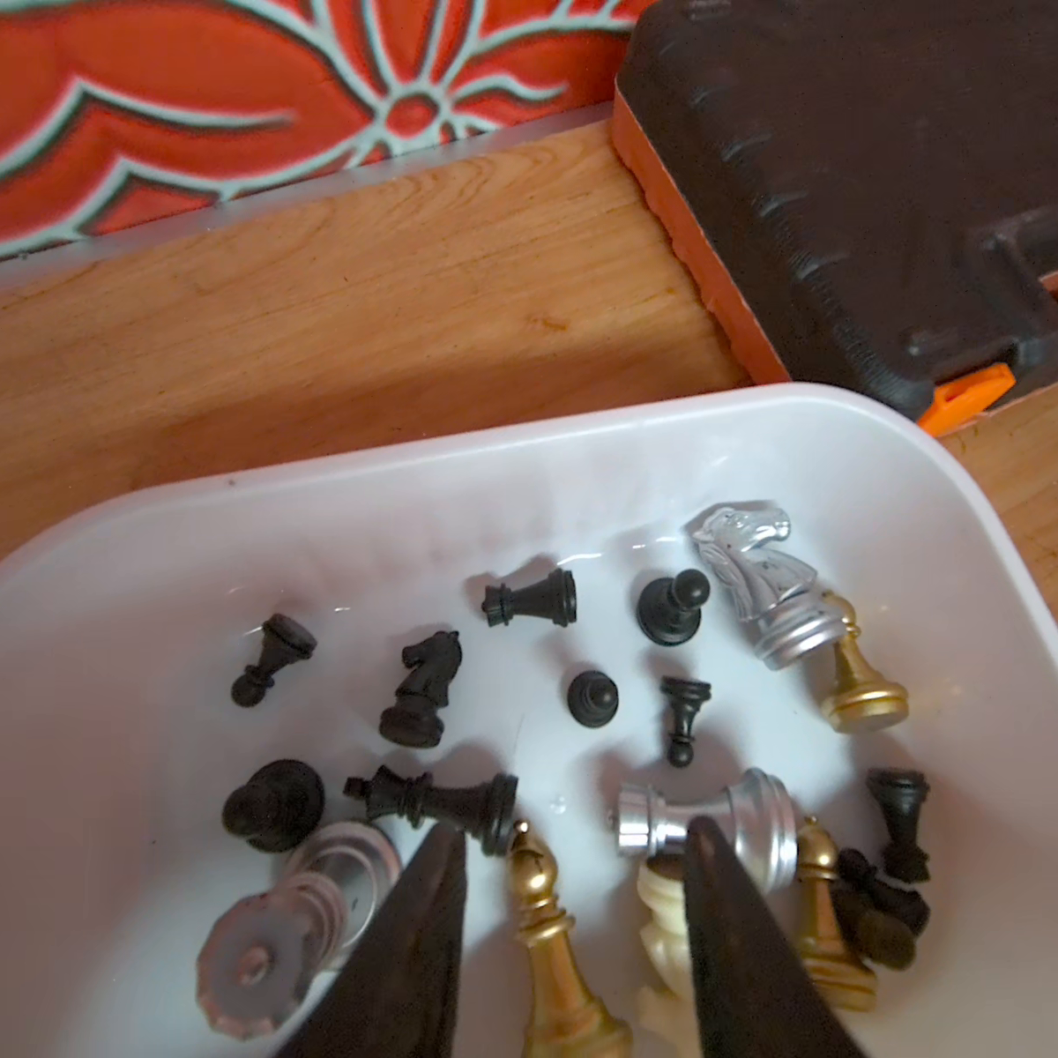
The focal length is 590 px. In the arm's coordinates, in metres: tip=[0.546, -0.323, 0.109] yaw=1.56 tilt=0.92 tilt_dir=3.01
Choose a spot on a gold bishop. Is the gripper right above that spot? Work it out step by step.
Gold bishop: pixel (545, 924)
Going straight down, the gripper lands at: (531, 833)
Offset right in the image ≈ 0.004 m
Offset up in the image ≈ -0.019 m
Image right, in the arm's axes = (cos(yaw), sin(yaw)) = (cos(1.56), sin(1.56)) = (0.011, 1.000)
Image up, in the arm's axes = (-sin(yaw), cos(yaw)) = (-1.000, 0.011)
Move = offset right × image right + offset up × image up = 0.004 × (0.011, 1.000) + (-0.019) × (-1.000, 0.011) = (0.019, 0.004) m
New position = tip + move = (0.546, -0.323) + (0.019, 0.004) = (0.565, -0.319) m
Distance to move = √(0.019² + 0.004²) = 0.019 m
Lined up (within 0.02 m)? 0.019 < 0.02, so yes
